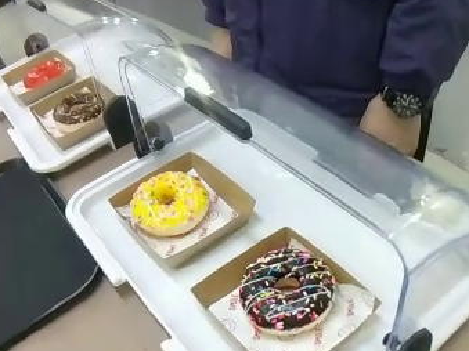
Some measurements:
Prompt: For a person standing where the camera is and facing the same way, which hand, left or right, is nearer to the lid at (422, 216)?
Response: right

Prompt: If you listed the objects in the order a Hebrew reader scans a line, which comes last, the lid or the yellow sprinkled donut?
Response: the yellow sprinkled donut

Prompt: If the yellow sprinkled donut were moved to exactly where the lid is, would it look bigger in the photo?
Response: yes

